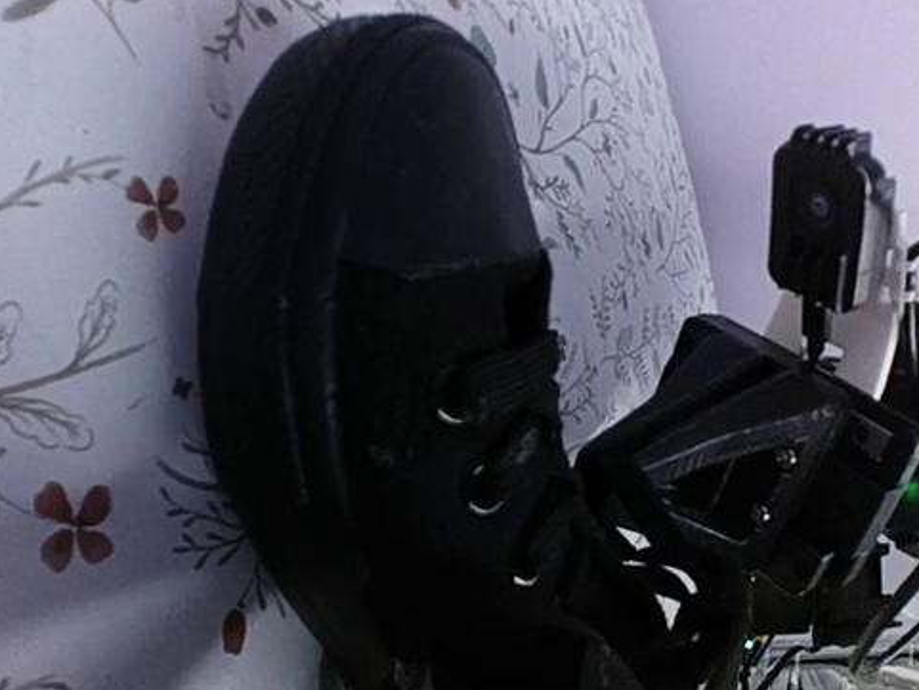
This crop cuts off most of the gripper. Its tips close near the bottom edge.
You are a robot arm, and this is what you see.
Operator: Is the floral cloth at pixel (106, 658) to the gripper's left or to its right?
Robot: Left.
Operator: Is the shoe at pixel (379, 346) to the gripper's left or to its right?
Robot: Left.
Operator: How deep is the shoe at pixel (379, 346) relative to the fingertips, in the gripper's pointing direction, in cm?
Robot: 2.1 centimetres.
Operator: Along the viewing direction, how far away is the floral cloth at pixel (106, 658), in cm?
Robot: 7.8 centimetres.
